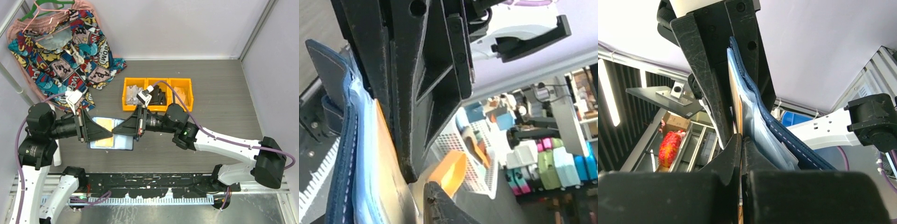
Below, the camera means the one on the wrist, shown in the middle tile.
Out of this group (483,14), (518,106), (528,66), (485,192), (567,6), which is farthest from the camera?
(518,106)

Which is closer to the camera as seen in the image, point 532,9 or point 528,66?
point 532,9

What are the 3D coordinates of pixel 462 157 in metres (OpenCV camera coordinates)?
(0.036, 0.130, 0.942)

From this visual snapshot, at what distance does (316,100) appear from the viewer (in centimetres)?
60.3

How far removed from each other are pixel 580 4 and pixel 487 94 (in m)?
0.295

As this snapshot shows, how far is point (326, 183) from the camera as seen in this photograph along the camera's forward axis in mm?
568

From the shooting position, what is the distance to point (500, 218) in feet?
13.647

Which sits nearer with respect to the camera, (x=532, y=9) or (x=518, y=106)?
(x=532, y=9)

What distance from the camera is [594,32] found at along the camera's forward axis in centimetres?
82.6

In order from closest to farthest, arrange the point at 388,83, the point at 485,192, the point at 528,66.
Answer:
1. the point at 388,83
2. the point at 528,66
3. the point at 485,192

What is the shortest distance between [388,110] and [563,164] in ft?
15.977

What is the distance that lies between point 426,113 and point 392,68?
34mm

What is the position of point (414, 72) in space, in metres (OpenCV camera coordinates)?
(-0.016, -0.018, 0.151)

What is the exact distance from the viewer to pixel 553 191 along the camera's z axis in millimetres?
4933

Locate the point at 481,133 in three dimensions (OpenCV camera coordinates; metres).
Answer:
(0.118, 0.081, 1.262)

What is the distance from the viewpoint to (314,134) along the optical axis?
1.880 feet

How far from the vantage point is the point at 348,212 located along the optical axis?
7.5 centimetres

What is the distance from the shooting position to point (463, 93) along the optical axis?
0.205 meters

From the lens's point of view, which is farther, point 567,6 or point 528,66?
point 528,66

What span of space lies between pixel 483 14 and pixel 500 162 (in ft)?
4.322

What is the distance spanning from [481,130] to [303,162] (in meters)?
0.820

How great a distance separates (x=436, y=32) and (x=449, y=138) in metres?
0.830

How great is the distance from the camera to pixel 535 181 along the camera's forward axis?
15.976 ft
